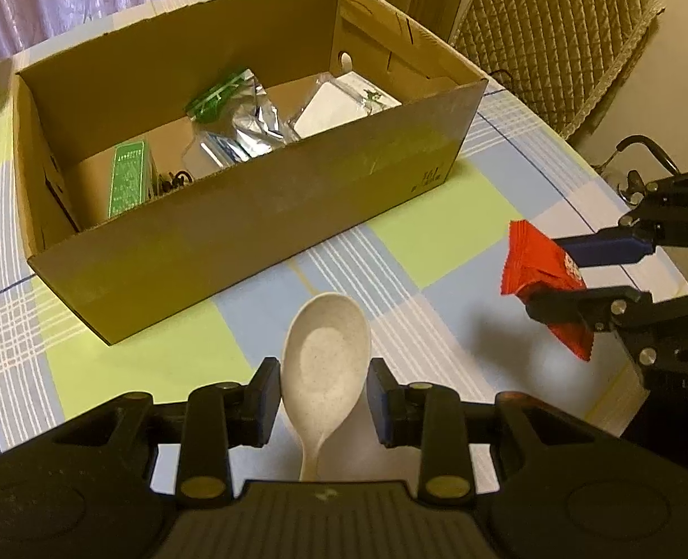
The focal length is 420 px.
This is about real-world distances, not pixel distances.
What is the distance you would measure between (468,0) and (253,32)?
2.833 ft

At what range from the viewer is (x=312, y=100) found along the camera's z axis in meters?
0.347

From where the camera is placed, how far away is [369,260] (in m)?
0.350

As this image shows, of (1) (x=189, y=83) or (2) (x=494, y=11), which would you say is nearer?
(1) (x=189, y=83)

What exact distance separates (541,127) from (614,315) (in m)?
0.439

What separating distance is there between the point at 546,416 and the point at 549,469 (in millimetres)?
23

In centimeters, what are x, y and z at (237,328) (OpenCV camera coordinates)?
(-7.9, 3.6, 30.6)

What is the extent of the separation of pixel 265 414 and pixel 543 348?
0.961ft

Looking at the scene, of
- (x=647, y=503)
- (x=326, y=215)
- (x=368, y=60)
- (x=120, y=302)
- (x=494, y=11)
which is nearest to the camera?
(x=647, y=503)

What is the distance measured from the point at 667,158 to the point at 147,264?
31.46 inches

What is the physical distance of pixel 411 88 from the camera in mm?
366

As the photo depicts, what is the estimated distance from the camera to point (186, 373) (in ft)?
0.925

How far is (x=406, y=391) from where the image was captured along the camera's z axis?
10.9cm

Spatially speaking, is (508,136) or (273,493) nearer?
(273,493)

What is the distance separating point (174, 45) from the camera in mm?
322

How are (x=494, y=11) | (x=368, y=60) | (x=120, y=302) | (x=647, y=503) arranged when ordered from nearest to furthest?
(x=647, y=503)
(x=120, y=302)
(x=368, y=60)
(x=494, y=11)

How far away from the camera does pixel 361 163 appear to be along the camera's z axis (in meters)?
0.284

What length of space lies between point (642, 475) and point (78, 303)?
27.0 centimetres

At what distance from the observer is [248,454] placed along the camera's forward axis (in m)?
0.260

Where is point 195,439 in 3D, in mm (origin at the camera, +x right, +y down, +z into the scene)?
(-29, 32, 75)

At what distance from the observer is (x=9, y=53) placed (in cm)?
93.7

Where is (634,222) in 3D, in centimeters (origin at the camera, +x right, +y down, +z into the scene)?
(12.5, -2.4, 14.8)

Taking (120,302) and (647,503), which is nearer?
(647,503)
